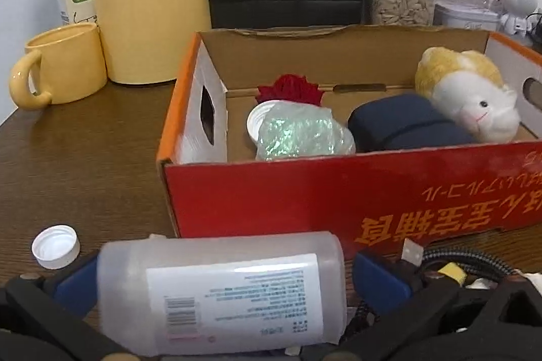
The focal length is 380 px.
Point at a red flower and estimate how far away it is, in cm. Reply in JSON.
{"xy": [291, 88], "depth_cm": 30.4}
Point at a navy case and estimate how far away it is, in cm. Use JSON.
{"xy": [402, 126], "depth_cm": 23.9}
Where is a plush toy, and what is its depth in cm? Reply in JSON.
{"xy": [468, 95], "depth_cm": 25.5}
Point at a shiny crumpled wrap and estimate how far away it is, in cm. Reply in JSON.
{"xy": [301, 136], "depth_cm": 19.8}
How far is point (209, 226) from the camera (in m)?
0.170
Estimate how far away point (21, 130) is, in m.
0.365
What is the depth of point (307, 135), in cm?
19.8
